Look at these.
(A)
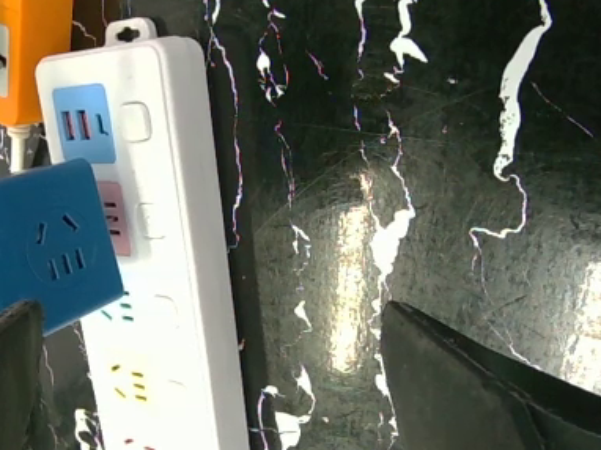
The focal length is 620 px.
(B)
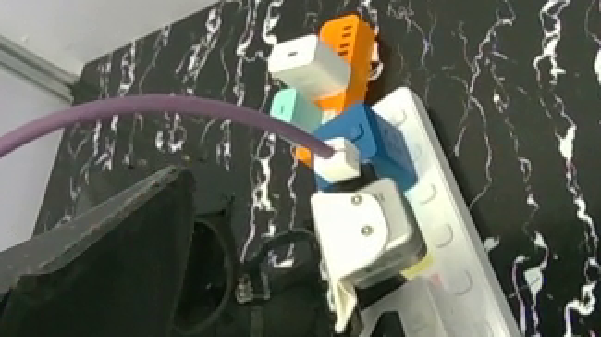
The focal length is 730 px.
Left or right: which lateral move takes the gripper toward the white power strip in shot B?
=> right
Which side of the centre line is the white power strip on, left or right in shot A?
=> left
